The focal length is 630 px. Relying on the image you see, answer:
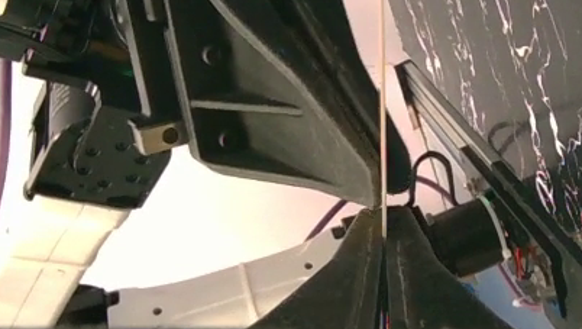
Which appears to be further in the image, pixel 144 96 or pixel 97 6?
pixel 97 6

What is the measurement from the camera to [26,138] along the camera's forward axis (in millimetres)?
374

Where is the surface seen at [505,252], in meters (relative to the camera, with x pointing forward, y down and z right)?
(0.523, 0.077, 0.185)

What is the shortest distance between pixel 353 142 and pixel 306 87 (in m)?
0.022

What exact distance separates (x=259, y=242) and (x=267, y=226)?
2.6 cm

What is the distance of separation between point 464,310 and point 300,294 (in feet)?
0.078

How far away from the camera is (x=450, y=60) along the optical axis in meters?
0.532

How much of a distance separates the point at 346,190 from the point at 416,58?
0.532 metres

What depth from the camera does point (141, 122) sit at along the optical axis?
23.1 centimetres

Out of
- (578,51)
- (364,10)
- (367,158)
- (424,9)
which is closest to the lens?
(367,158)

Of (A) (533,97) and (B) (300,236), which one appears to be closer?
(A) (533,97)

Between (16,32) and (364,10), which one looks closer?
(16,32)

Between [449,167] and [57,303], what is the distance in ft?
1.441

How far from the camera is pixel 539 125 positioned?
0.370 metres

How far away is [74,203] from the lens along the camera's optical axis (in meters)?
0.348

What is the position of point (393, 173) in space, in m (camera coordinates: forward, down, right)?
(0.172, 0.002, 0.028)

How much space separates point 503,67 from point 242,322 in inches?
10.81

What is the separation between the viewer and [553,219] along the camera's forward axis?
413mm

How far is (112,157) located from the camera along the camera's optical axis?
0.324 m

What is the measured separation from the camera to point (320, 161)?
185 millimetres

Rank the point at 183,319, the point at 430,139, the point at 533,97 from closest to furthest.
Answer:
the point at 533,97
the point at 183,319
the point at 430,139

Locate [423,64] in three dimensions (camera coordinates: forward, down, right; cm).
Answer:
(65.8, -10.7, 14.2)

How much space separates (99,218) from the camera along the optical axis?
1.181 ft
